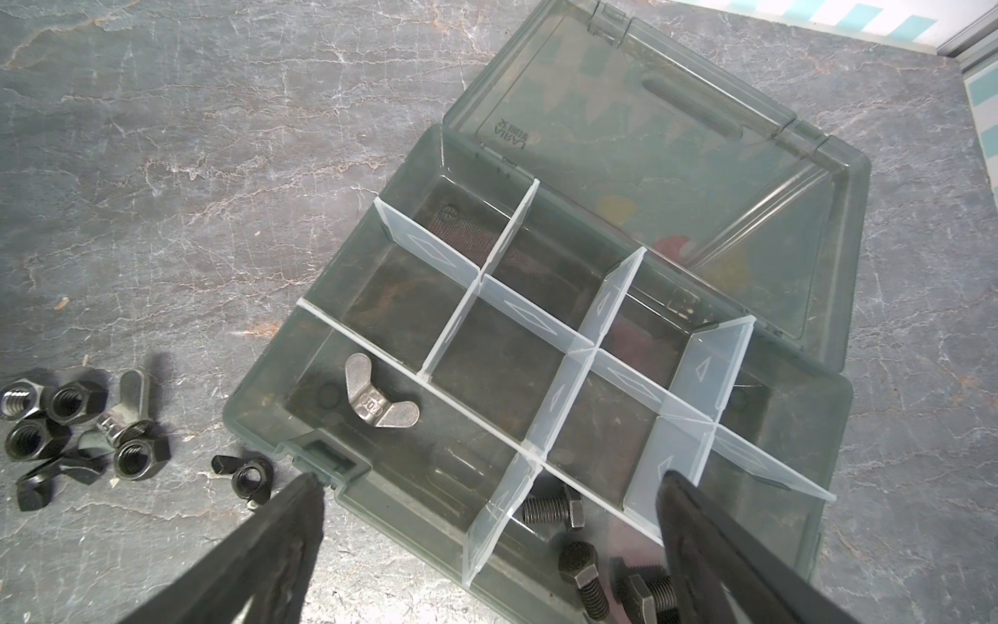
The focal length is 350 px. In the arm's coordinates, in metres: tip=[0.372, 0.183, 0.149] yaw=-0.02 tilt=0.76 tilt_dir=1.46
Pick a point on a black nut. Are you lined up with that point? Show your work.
Black nut: pixel (78, 401)
Where the gripper would land if lowered vertically: (473, 452)
Gap right in the picture ≈ -0.238 m
Gap up in the picture ≈ 0.024 m
Picture right, in the arm's axes = (cos(yaw), sin(yaw)) = (cos(-0.02), sin(-0.02)) = (1.000, -0.020)
Picture up, in the arm's axes = (-sin(yaw), cos(yaw)) = (0.020, 1.000)
Move = gap right · picture right + gap up · picture up = -0.238 · (1.000, -0.020) + 0.024 · (0.020, 1.000) = (-0.238, 0.029) m
Target = tip + move = (0.372, 0.183) + (-0.238, 0.029) = (0.134, 0.212) m
Length of the move = √((-0.238)² + 0.029²) = 0.240 m
Lined up (within 0.02 m)? 0.240 ≥ 0.02, so no
